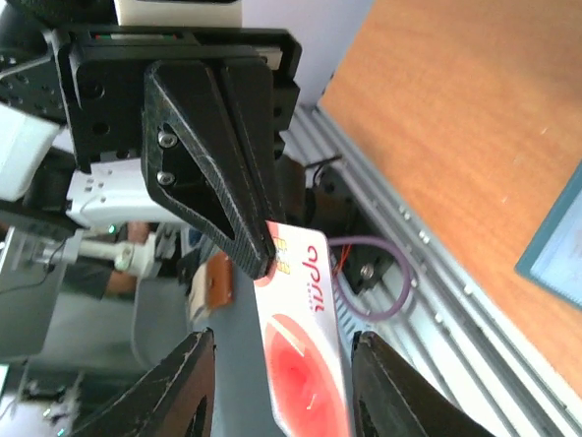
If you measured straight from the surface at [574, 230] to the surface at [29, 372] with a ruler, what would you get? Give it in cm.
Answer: 350.9 centimeters
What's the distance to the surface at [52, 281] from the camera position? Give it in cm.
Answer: 83.5 centimeters
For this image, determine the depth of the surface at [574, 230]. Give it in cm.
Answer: 26.5 centimeters
